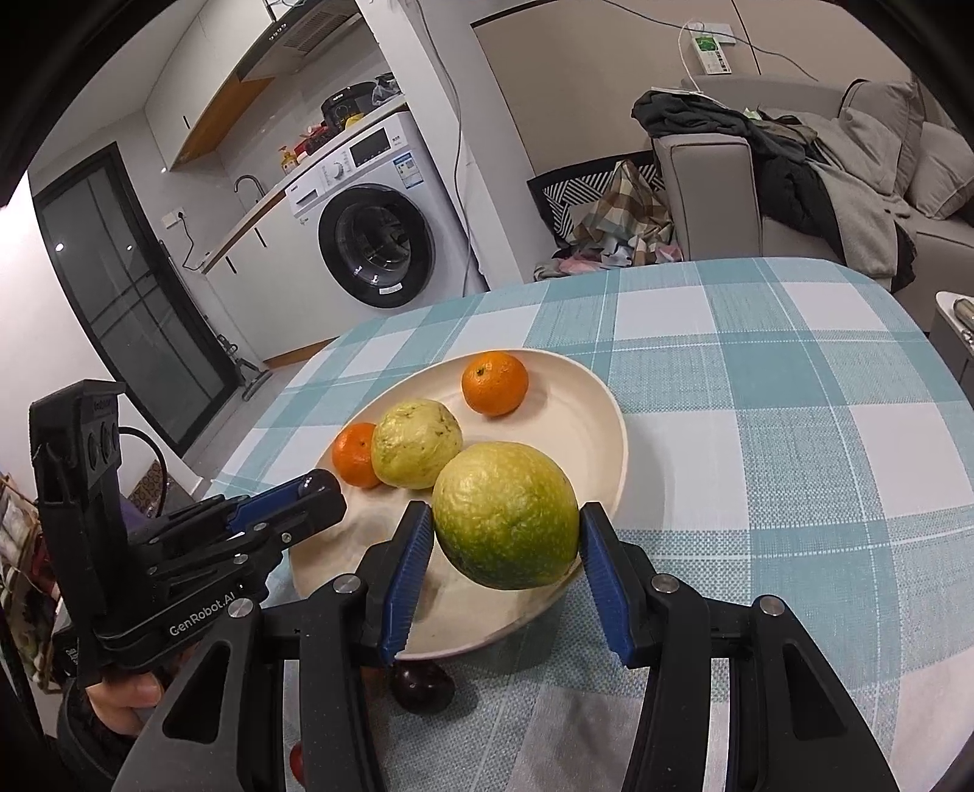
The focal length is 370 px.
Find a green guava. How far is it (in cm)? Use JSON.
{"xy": [505, 507], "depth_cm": 10.0}
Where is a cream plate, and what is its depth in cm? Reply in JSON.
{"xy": [570, 416], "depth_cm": 20.3}
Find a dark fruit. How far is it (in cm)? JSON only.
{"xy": [420, 686], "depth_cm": 10.8}
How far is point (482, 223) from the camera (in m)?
1.13
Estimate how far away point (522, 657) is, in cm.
12.4
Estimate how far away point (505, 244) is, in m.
1.16
